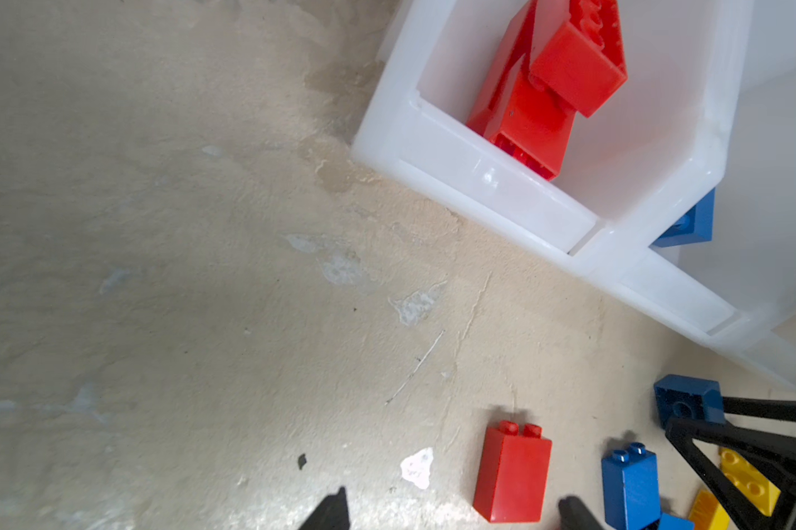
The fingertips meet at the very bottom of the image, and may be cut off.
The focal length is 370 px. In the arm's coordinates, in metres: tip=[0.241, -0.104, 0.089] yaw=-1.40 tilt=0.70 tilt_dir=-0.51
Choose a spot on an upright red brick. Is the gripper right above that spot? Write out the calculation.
Upright red brick: pixel (512, 476)
Spot straight below the gripper: (363, 440)
Gap right in the image ≈ 0.069 m
Gap up in the image ≈ -0.022 m
Image right, in the arm's axes = (cos(yaw), sin(yaw)) = (cos(-1.40), sin(-1.40)) = (0.170, -0.985)
Image up, in the arm's axes = (-sin(yaw), cos(yaw)) = (0.985, 0.170)
Move = gap right * image right + gap up * image up = 0.069 * (0.170, -0.985) + (-0.022) * (0.985, 0.170) = (-0.010, -0.072) m
Target = tip + move = (0.241, -0.104) + (-0.010, -0.072) = (0.231, -0.176) m
Distance to move = sqrt((-0.010)^2 + (-0.072)^2) = 0.073 m
Lined up (within 0.02 m)? 0.073 >= 0.02, so no
